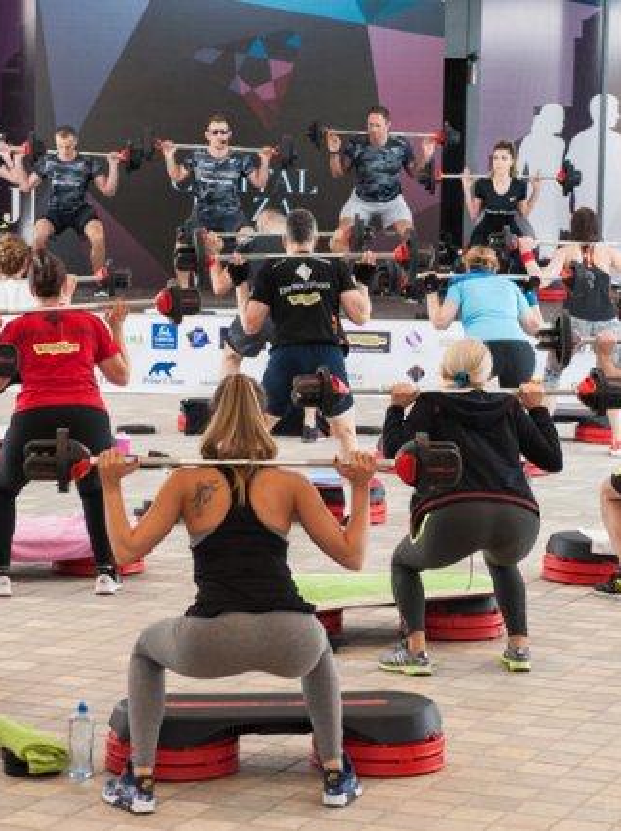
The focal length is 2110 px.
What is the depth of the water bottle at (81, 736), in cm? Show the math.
Opposite edges: (80, 701), (80, 781)
Physical span ≈ 26.5 cm
Span in the image = 781 - 701 = 80 px
Depth = focal length * physical span / span in the image = 2110 * 26.5 / 80 = 698.9 cm
